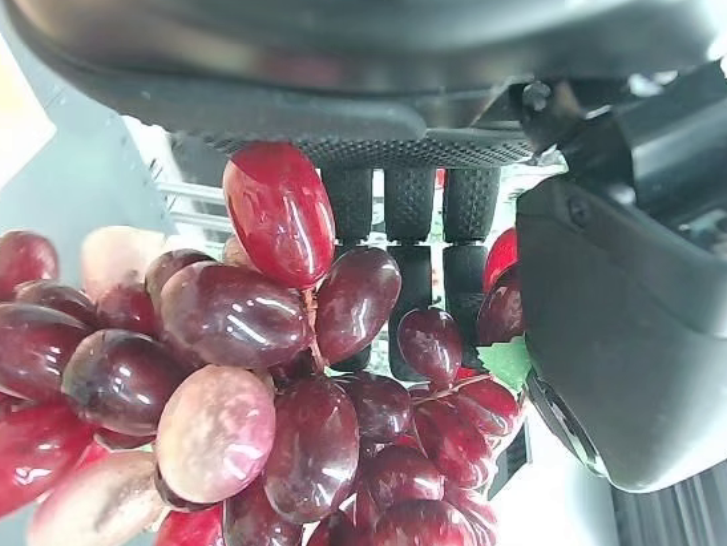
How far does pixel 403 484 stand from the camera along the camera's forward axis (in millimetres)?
86

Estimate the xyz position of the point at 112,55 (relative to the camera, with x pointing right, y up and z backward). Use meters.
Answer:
(-0.028, 0.024, -0.047)

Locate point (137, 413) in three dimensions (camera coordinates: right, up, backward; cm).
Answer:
(-4.0, -2.5, -7.0)

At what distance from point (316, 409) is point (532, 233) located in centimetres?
5.0

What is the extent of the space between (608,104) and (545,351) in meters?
0.04

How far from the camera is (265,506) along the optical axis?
73 millimetres

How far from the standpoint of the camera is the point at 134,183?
711mm

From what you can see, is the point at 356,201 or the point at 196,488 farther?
the point at 356,201

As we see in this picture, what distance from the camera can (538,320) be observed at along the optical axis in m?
0.07

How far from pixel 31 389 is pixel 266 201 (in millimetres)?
57

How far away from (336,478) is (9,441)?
66 mm

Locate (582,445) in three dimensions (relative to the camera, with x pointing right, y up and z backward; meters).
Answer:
(0.043, -0.034, -0.077)

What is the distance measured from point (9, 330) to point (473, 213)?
0.11 m

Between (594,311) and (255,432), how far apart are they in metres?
0.06

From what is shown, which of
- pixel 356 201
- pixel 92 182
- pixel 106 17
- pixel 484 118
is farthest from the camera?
pixel 92 182

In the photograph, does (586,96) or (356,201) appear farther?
(356,201)

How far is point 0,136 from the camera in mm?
363

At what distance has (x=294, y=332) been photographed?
74 mm

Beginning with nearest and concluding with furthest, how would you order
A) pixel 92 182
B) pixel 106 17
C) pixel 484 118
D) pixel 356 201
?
pixel 106 17
pixel 484 118
pixel 356 201
pixel 92 182

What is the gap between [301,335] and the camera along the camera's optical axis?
7.5 cm

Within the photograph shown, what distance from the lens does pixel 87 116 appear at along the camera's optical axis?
0.58m

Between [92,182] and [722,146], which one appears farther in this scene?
[92,182]

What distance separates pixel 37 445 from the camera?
0.254 feet
